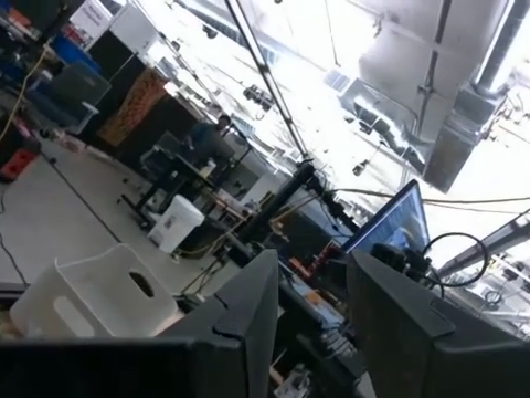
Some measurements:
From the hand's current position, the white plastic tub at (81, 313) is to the left.
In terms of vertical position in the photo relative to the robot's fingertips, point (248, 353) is further down.
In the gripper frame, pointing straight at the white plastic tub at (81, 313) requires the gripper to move down.
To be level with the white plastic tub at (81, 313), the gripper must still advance 8.8 inches.
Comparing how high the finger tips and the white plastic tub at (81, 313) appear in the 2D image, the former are higher.
